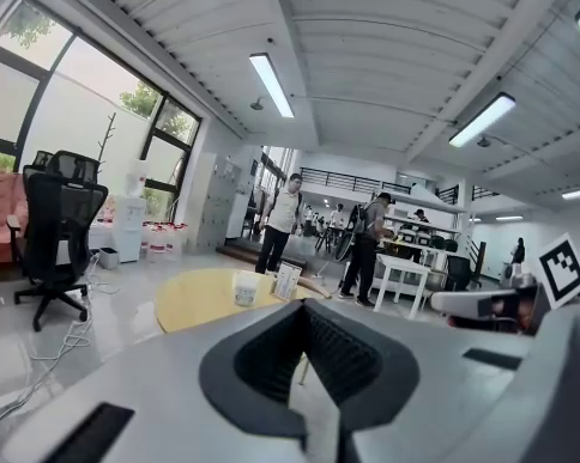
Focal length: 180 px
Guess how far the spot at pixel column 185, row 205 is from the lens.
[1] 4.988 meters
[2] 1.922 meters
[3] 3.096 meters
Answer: [3] 3.096 meters
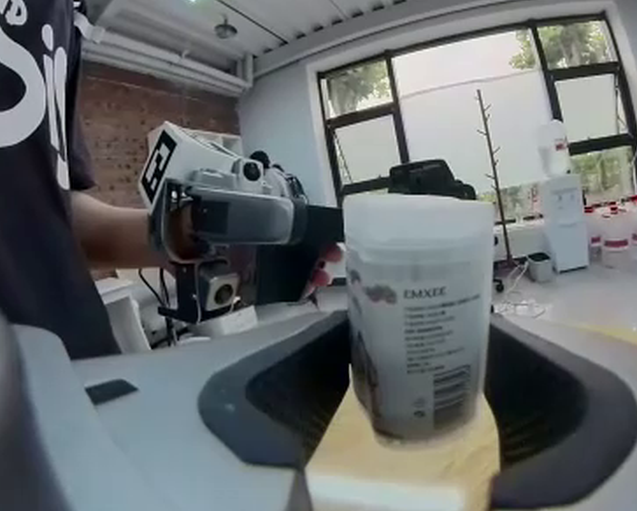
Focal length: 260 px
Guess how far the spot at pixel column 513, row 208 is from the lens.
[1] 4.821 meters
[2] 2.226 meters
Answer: [2] 2.226 meters
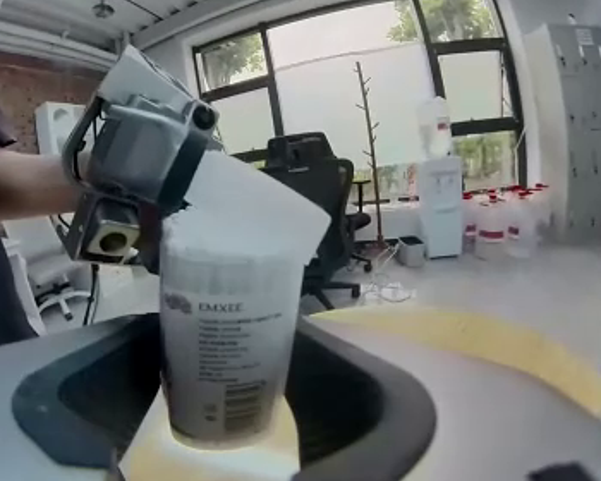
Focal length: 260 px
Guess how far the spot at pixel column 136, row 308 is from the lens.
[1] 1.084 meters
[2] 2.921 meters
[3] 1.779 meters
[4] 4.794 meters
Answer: [3] 1.779 meters
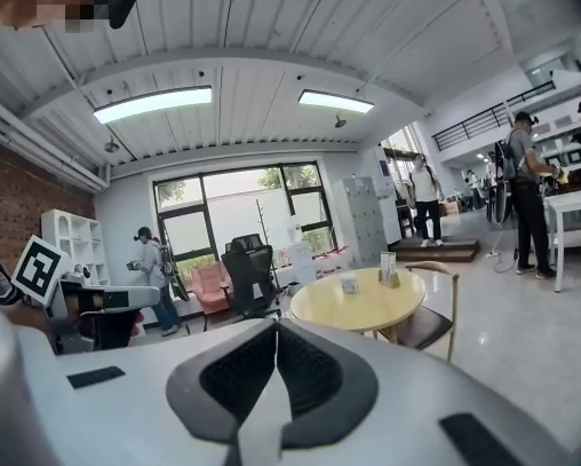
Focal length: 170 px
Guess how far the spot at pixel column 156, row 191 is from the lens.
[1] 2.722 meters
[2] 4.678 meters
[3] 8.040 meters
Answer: [1] 2.722 meters
